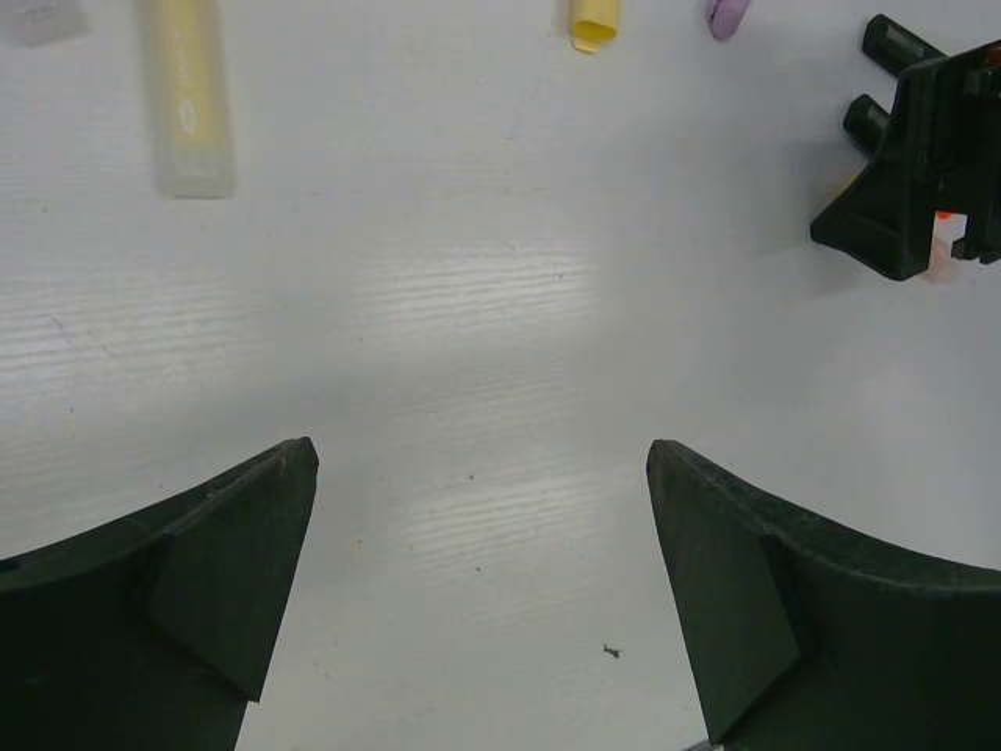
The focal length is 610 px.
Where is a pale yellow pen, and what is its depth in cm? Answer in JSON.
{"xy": [190, 93], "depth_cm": 24.1}
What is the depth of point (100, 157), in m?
0.23
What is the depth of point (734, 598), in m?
0.10
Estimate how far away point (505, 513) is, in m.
0.30
